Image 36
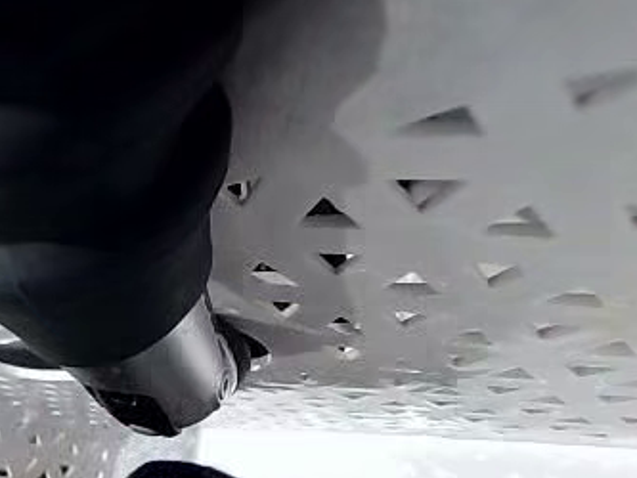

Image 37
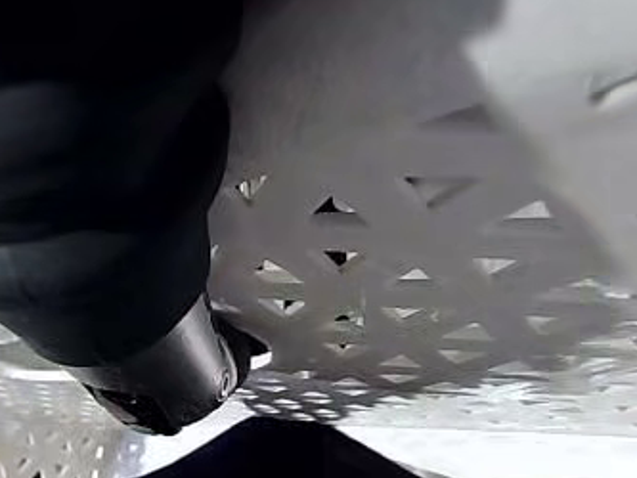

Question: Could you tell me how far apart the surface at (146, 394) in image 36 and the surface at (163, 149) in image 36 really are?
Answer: 60 mm.

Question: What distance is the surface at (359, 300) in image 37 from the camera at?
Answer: 113 mm.

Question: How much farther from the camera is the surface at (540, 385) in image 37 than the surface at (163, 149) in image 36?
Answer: 93 mm.

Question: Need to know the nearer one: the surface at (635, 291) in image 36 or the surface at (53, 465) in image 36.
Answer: The surface at (635, 291) in image 36.

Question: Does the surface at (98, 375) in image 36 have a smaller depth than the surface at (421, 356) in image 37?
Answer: Yes.

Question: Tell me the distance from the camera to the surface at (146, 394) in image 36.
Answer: 104 mm.

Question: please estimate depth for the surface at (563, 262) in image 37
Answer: 98 mm.

